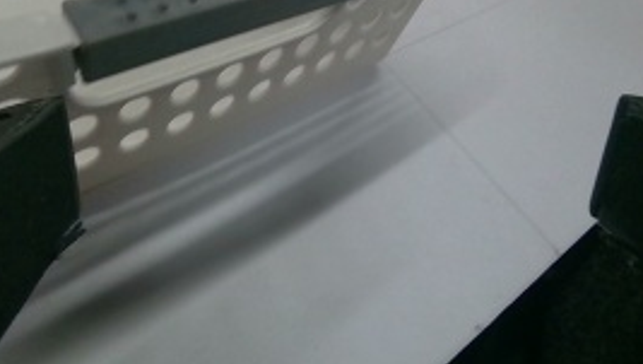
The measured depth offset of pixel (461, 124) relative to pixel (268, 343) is 6.8 centimeters.
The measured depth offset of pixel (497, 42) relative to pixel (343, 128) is 5.4 centimeters.
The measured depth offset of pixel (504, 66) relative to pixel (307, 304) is 8.6 centimeters.
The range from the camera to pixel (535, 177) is 21.9 centimeters.
